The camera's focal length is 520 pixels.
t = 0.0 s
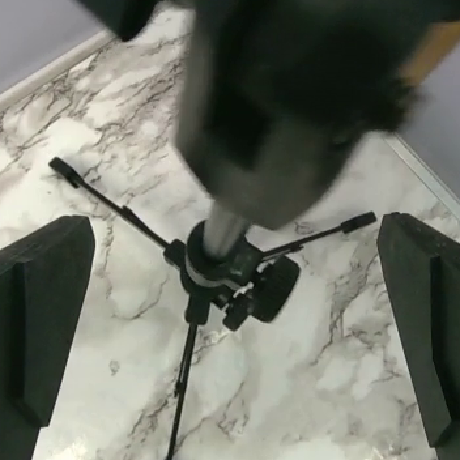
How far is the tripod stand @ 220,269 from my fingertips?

about 1.6 cm

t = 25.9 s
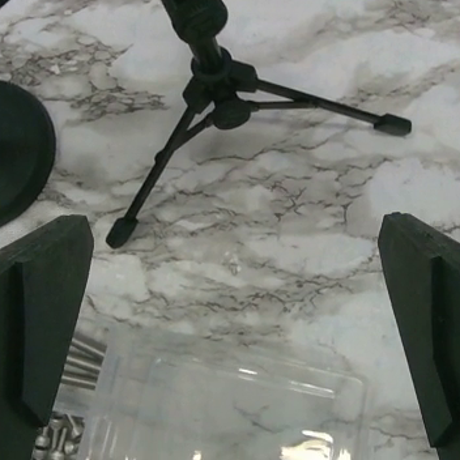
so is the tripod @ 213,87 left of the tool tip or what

yes

